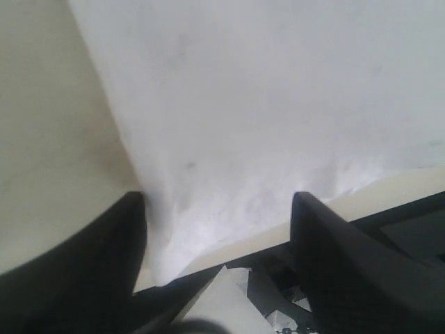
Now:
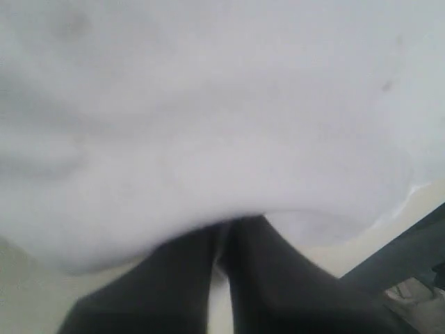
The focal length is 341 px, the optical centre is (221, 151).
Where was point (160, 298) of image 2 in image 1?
on the gripper
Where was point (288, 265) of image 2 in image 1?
on the gripper
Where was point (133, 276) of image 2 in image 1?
on the gripper
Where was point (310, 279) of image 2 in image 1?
on the gripper
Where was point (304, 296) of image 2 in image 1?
on the gripper
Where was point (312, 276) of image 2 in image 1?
on the gripper
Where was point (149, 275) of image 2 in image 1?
on the gripper
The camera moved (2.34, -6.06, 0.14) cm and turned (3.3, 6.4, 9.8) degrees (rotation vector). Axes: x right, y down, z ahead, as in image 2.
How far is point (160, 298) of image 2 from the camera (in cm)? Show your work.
In image 1: it moves with the camera, so can't triangulate
Depth ≈ 6.4 cm
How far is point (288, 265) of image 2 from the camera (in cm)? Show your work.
In image 1: it moves with the camera, so can't triangulate
Depth ≈ 7.8 cm
